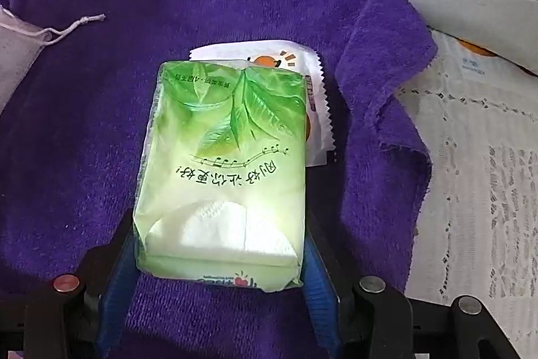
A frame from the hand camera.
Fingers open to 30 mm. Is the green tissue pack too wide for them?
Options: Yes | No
Yes
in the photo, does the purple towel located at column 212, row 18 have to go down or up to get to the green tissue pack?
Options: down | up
down
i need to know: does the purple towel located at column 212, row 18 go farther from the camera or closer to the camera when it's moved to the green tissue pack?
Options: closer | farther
closer
